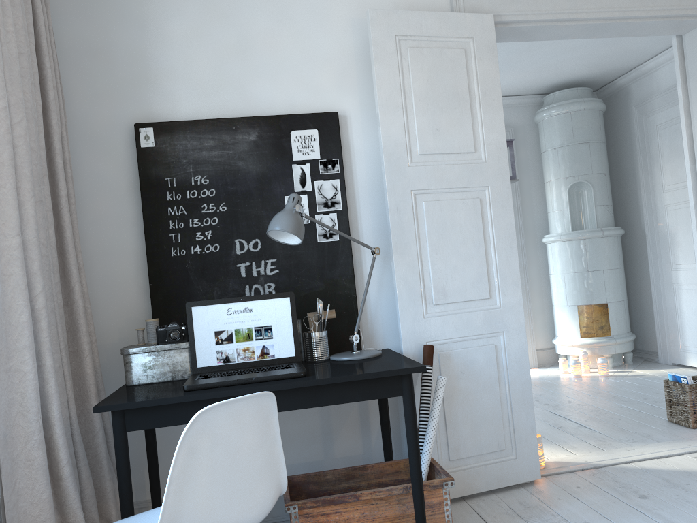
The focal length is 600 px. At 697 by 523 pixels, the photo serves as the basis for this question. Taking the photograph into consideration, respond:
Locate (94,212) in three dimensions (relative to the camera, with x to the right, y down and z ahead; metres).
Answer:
(-1.17, -0.28, 2.78)

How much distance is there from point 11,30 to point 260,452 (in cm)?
170

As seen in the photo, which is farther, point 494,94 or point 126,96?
point 494,94

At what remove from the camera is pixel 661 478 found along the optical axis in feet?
9.51

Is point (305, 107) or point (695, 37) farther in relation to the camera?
point (695, 37)

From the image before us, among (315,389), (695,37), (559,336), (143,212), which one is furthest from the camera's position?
(559,336)

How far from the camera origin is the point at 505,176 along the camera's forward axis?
3000mm

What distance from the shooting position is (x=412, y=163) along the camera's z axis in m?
2.85

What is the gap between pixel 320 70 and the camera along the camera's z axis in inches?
116

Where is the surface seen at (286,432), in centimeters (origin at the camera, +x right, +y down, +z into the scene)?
(-30, 77, 289)

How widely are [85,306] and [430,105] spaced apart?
5.99ft

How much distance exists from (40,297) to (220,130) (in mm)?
1159

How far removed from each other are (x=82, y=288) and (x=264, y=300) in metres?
0.82

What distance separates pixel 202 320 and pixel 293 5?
160 centimetres

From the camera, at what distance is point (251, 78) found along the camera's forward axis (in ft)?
9.53

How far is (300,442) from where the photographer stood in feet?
9.50

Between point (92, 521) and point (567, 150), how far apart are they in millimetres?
5164

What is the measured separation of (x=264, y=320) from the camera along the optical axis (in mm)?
2505

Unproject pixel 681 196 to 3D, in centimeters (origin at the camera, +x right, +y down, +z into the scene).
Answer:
(293, -67, 531)

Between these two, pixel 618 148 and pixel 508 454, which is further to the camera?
pixel 618 148

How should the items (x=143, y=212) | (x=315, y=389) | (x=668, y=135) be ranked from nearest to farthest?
1. (x=315, y=389)
2. (x=143, y=212)
3. (x=668, y=135)

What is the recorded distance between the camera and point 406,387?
7.30 ft

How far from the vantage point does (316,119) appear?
114 inches
